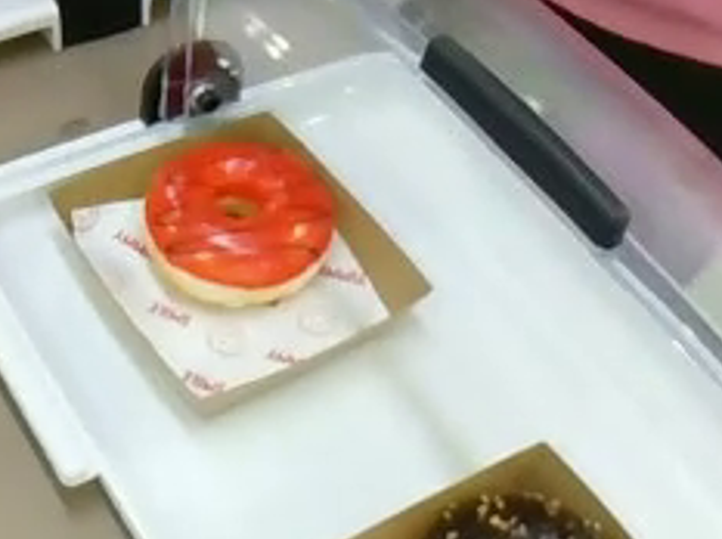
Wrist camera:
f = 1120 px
Query: is the red-glazed donut near (x=237, y=209) thinner than 18 centimetres across
True or false?
Result: True.
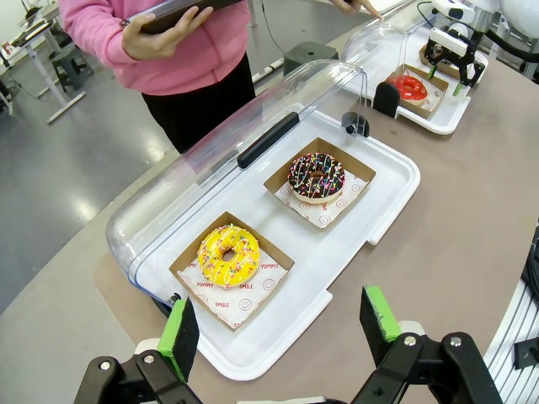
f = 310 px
Query: is the sprinkled chocolate donut near (x=315, y=174) thinner than 20 centimetres across
True or false?
Result: True.
